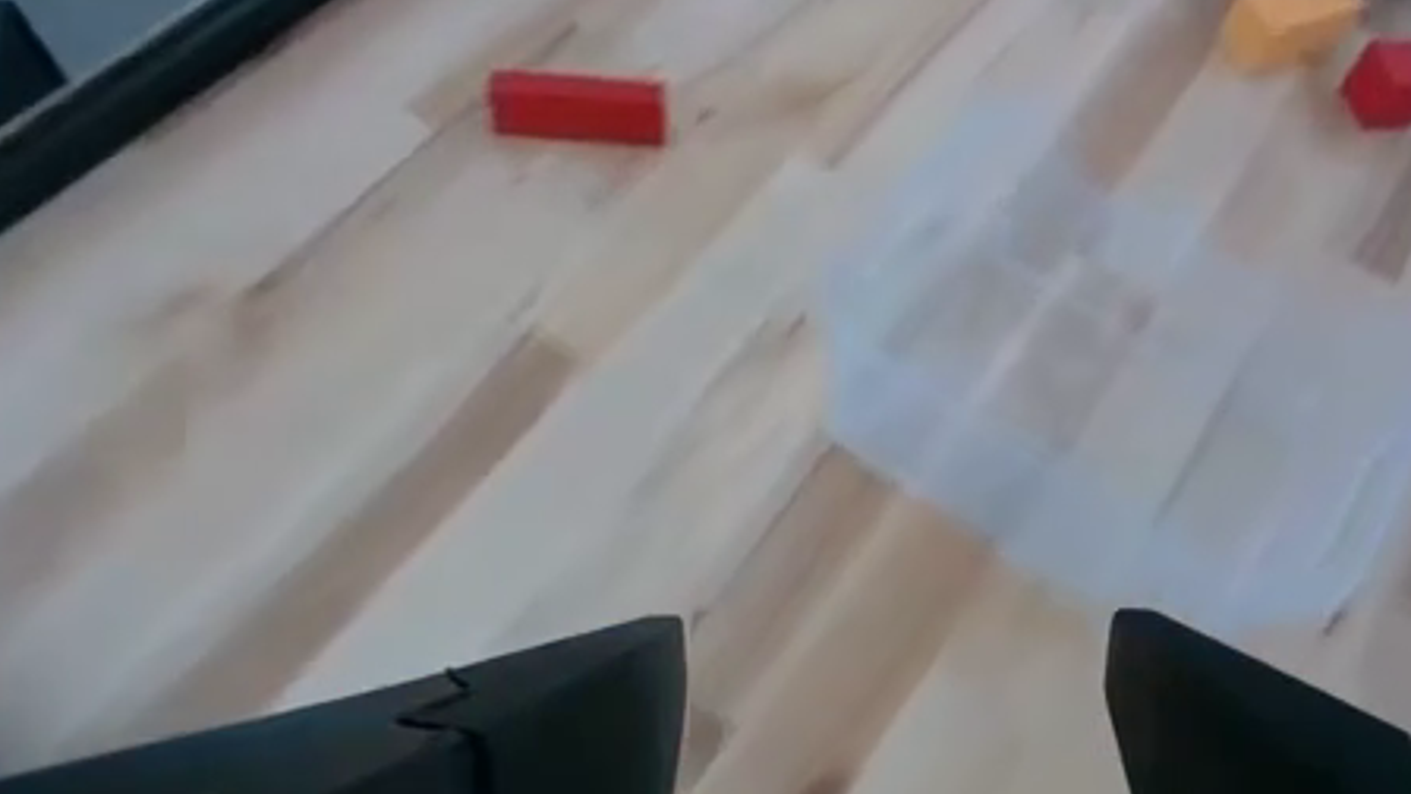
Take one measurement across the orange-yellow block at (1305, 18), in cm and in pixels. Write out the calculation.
True size ≈ 6.9 cm
Opposite edges: (1223, 35), (1362, 7)
Size in the image = sqrt((1362 - 1223)^2 + (35 - 7)^2) = 142 px
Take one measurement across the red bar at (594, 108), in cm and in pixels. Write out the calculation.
True size ≈ 7.6 cm
Opposite edges: (491, 101), (667, 114)
Size in the image = sqrt((667 - 491)^2 + (114 - 101)^2) = 176 px
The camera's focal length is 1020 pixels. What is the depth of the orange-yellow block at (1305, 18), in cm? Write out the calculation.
Distance = focal length * true size / size in the image = 1020 * 6.9 / 142 = 49.6 cm
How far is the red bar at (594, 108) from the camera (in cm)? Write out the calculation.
Distance = focal length * true size / size in the image = 1020 * 7.6 / 176 = 44.0 cm
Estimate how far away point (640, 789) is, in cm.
8.9
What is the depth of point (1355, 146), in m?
0.51
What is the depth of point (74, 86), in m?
0.43
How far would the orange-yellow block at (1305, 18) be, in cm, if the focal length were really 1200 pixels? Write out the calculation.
Distance = focal length * true size / size in the image = 1200 * 6.9 / 142 = 58.3 cm
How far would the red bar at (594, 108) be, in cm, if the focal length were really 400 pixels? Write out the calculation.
Distance = focal length * true size / size in the image = 400 * 7.6 / 176 = 17.3 cm
